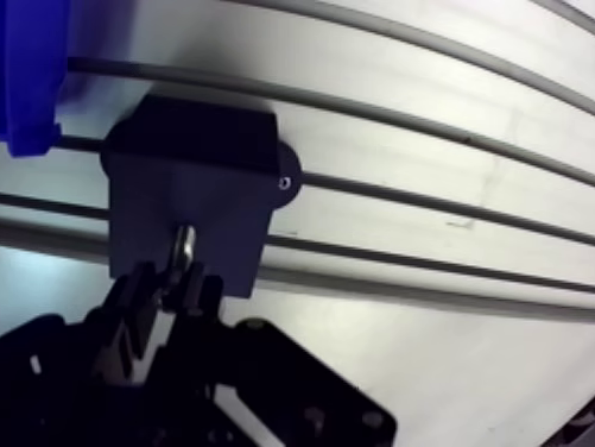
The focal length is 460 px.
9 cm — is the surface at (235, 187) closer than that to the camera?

No.

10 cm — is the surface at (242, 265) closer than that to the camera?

No.

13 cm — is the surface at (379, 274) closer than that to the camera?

No.

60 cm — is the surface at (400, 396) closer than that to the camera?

Yes.

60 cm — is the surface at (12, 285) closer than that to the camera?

Yes.

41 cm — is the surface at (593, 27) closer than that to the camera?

Yes.

